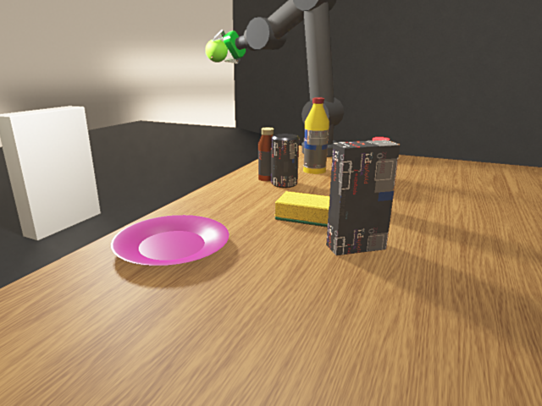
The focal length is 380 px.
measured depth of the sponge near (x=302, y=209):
71 centimetres
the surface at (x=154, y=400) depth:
34 centimetres
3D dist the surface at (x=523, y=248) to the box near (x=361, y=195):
29 centimetres
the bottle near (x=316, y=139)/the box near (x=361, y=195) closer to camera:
The box
